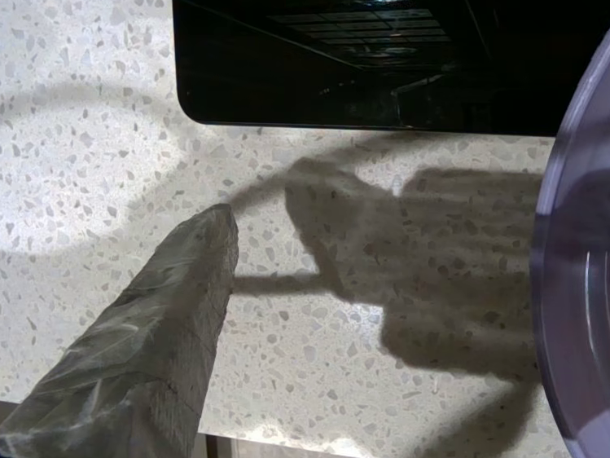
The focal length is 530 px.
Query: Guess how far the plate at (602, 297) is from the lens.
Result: 4.6 inches
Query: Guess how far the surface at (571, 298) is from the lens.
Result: 4.5 inches
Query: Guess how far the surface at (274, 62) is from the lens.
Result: 5.6 inches
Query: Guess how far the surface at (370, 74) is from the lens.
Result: 5.3 inches
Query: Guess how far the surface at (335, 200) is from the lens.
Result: 5.8 inches
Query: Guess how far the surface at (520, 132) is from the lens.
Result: 4.8 inches
